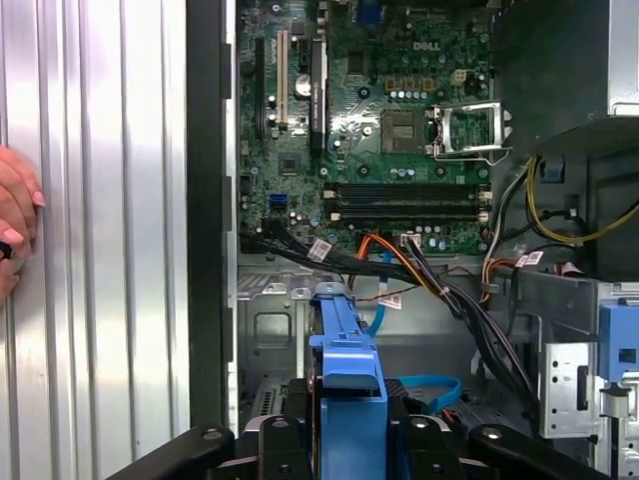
- farther one between the point at <53, 278> and the point at <446, 453>: the point at <53, 278>
- closer one (the point at <406, 456>, the point at <96, 153>): the point at <406, 456>
- the point at <139, 346> depth value: 39.8 cm
- the point at <479, 16> farther than the point at <492, 444> by: 27.6 cm
